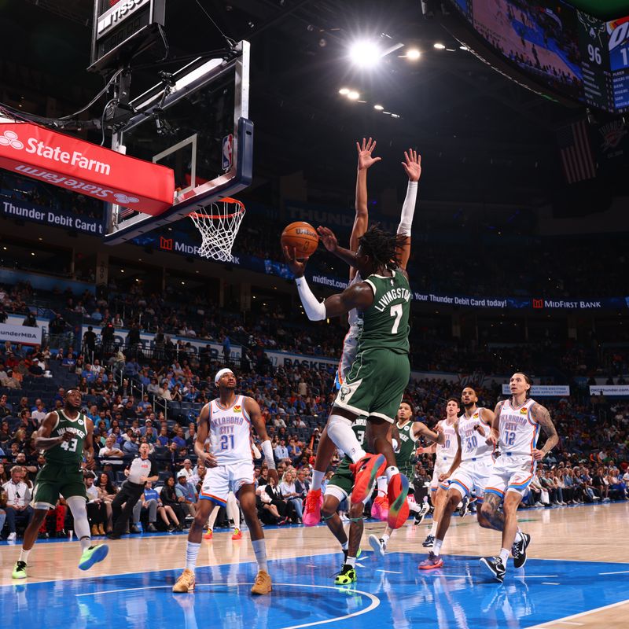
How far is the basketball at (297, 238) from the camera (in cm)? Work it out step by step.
Edges: (300, 221), (300, 260)
Physical span ≈ 28.1 cm
Apparent span = 260 − 221 = 39 px
Focal length ≈ 690 px
Depth = focal length × physical span ÷ apparent span = 690 × 28.1 ÷ 39 = 497.2 cm
